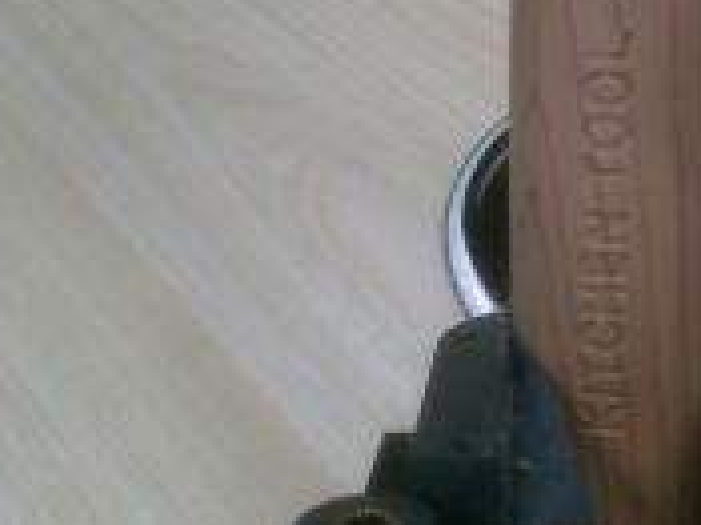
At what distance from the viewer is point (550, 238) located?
0.086 metres

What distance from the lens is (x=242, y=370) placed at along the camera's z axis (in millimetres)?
275

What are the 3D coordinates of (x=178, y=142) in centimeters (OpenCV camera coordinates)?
(-6.0, -4.3, 34.0)

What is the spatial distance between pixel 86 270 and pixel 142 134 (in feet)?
0.202

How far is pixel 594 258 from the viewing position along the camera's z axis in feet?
0.276

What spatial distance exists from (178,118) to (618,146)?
0.927ft

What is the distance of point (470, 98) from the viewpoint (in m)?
0.327

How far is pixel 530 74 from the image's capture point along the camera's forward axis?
8.6cm

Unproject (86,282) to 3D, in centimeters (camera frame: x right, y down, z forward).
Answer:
(-8.4, 0.7, 30.8)

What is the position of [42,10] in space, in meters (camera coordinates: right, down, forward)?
(-0.124, -0.104, 0.402)

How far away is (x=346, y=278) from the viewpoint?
288 millimetres

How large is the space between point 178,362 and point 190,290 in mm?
27

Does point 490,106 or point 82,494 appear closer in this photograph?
point 82,494

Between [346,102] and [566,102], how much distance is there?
25.9 cm

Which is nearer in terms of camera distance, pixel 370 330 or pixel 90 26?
pixel 370 330

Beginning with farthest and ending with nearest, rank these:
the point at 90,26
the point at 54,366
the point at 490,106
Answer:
the point at 90,26, the point at 490,106, the point at 54,366

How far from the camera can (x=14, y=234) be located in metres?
0.327

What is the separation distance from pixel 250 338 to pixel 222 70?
12.7cm

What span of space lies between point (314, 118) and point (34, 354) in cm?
12.5

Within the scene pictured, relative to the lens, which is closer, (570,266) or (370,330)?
(570,266)

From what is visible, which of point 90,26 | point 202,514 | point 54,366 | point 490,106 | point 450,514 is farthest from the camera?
point 90,26

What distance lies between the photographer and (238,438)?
0.857 feet

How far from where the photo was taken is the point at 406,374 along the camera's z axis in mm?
262
